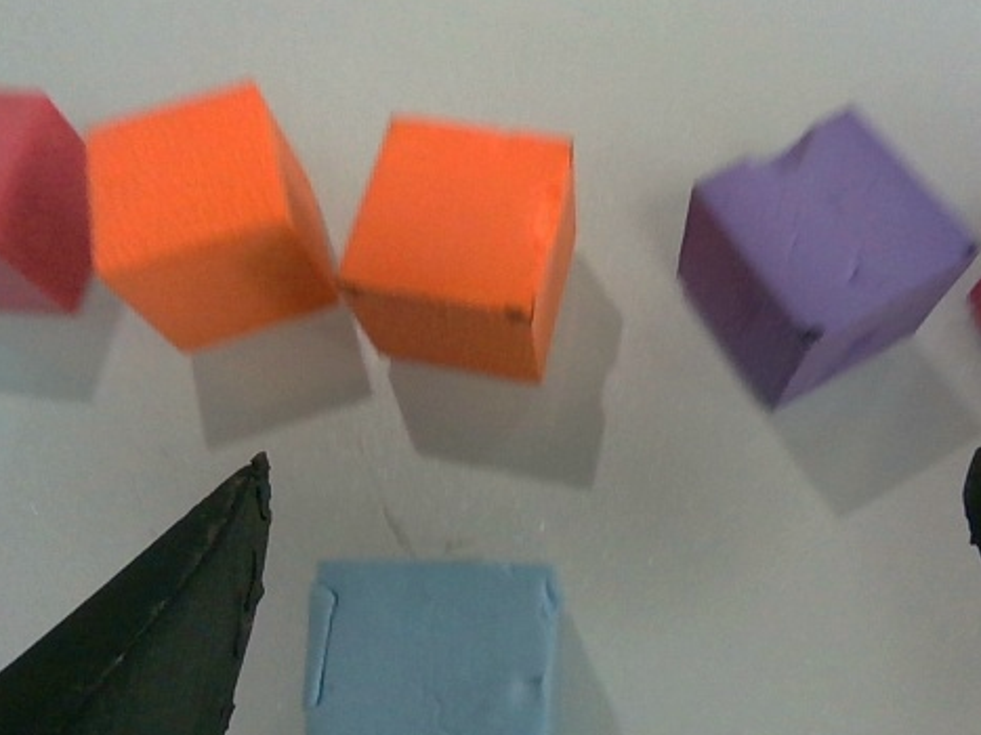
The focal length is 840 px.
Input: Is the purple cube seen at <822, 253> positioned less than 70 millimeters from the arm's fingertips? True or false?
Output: False
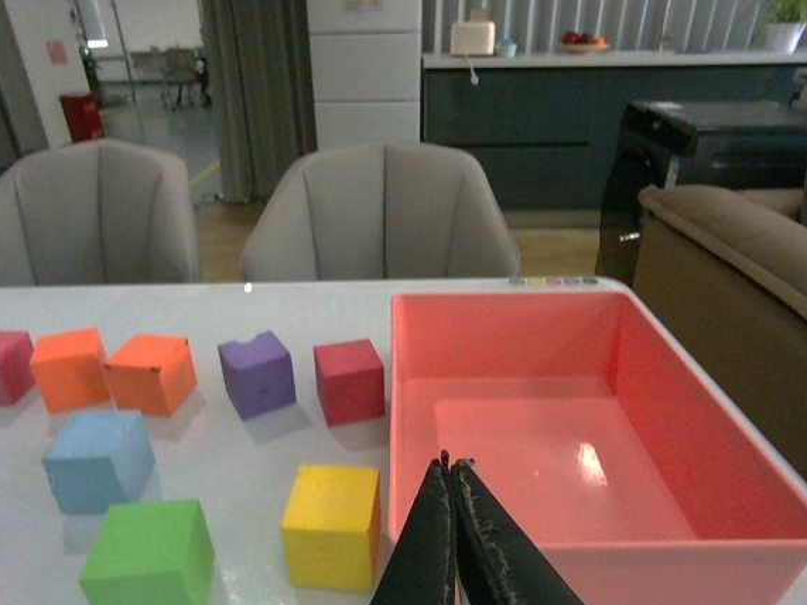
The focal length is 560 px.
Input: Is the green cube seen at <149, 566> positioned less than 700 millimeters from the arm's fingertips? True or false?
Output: True
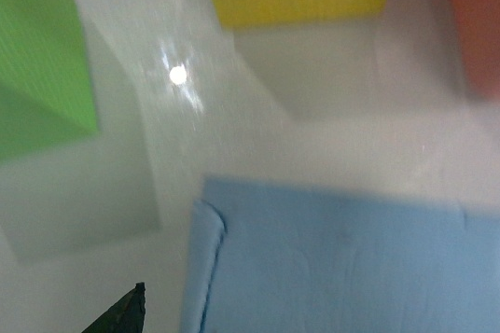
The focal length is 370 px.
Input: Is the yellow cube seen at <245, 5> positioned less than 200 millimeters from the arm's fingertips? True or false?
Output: True
